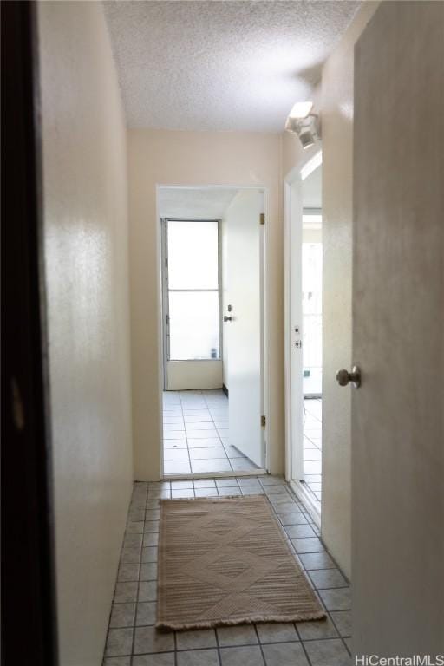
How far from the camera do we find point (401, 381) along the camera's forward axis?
3.71ft

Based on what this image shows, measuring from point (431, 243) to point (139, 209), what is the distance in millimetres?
2639

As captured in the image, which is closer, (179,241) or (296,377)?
(296,377)

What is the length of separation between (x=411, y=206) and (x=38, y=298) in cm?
77

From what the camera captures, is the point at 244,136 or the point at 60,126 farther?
the point at 244,136

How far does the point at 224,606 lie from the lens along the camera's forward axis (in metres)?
2.03

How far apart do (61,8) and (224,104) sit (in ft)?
6.19

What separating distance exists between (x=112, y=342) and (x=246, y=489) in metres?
1.56

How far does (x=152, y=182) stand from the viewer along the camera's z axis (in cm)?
337

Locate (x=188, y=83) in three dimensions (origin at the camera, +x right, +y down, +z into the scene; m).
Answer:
(-0.17, -1.29, 2.65)

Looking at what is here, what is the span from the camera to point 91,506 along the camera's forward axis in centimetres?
155

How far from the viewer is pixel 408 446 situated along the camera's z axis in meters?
1.10

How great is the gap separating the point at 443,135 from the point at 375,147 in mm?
359

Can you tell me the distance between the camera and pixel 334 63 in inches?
91.7

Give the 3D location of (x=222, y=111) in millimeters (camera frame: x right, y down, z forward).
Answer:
(3, -1320, 3049)

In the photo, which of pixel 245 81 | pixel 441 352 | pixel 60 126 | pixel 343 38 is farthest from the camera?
pixel 245 81

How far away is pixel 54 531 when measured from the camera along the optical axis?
0.94 m

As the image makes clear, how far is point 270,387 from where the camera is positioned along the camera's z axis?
11.5ft

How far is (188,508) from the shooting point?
299 centimetres

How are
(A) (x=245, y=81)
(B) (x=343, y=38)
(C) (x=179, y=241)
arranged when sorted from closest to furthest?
(B) (x=343, y=38) → (A) (x=245, y=81) → (C) (x=179, y=241)

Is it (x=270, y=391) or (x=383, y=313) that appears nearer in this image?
(x=383, y=313)

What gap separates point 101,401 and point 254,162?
2.23m

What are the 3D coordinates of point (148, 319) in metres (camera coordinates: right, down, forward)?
(-0.49, -0.09, 3.42)
